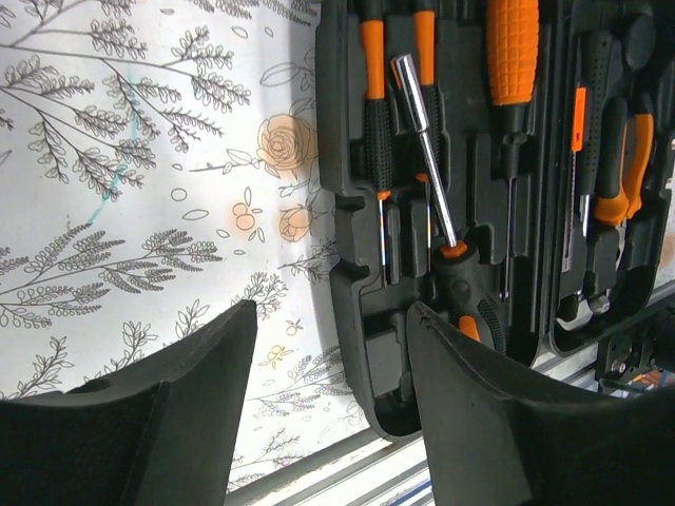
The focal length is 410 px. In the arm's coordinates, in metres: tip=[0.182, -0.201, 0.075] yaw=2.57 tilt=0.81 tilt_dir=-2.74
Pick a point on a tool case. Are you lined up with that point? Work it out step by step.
Tool case: at (371, 310)
Spot straight below the gripper: (265, 269)
Error right in the picture ≈ 0.054 m
Error up in the picture ≈ -0.026 m
Picture right, in the arm's axes = (cos(yaw), sin(yaw)) = (cos(2.57), sin(2.57)) = (-0.841, 0.541)
Picture up, in the arm's axes = (-sin(yaw), cos(yaw)) = (-0.541, -0.841)
Move = error right × picture right + error up × picture up = 0.054 × (-0.841, 0.541) + (-0.026) × (-0.541, -0.841) = (-0.031, 0.051) m
Goal = tip + move = (0.182, -0.201) + (-0.031, 0.051) = (0.151, -0.150) m
Length of the move = √((-0.031)² + 0.051²) = 0.060 m
Lined up (within 0.02 m)? 0.060 ≥ 0.02, so no
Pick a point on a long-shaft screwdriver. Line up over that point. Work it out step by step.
Long-shaft screwdriver: at (375, 121)
Spot straight below the gripper: (265, 269)
Error right in the picture ≈ 0.046 m
Error up in the picture ≈ 0.070 m
Picture right, in the arm's axes = (cos(yaw), sin(yaw)) = (cos(2.57), sin(2.57)) = (-0.841, 0.541)
Picture up, in the arm's axes = (-sin(yaw), cos(yaw)) = (-0.541, -0.841)
Move = error right × picture right + error up × picture up = 0.046 × (-0.841, 0.541) + 0.070 × (-0.541, -0.841) = (-0.077, -0.034) m
Goal = tip + move = (0.182, -0.201) + (-0.077, -0.034) = (0.105, -0.235) m
Length of the move = √((-0.077)² + (-0.034)²) = 0.084 m
Lined up before moving (within 0.02 m)? 0.084 ≥ 0.02, so no
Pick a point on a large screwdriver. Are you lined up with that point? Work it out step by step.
Large screwdriver: at (512, 32)
Spot straight below the gripper: (265, 269)
Error right in the picture ≈ 0.126 m
Error up in the picture ≈ 0.118 m
Picture right, in the arm's axes = (cos(yaw), sin(yaw)) = (cos(2.57), sin(2.57)) = (-0.841, 0.541)
Picture up, in the arm's axes = (-sin(yaw), cos(yaw)) = (-0.541, -0.841)
Move = error right × picture right + error up × picture up = 0.126 × (-0.841, 0.541) + 0.118 × (-0.541, -0.841) = (-0.170, -0.031) m
Goal = tip + move = (0.182, -0.201) + (-0.170, -0.031) = (0.012, -0.232) m
Length of the move = √((-0.170)² + (-0.031)²) = 0.173 m
Lined up (within 0.02 m)? 0.173 ≥ 0.02, so no
